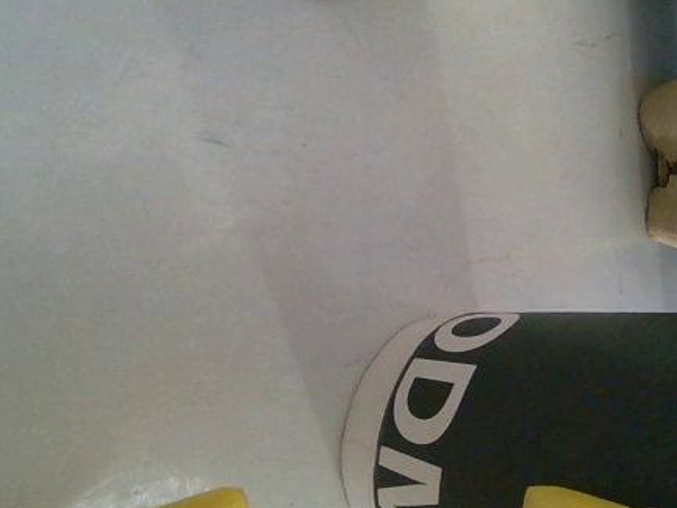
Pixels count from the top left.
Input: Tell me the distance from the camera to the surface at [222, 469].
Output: 118 millimetres
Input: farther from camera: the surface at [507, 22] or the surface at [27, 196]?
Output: The surface at [507, 22]
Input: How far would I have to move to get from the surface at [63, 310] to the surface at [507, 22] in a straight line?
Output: 139 millimetres
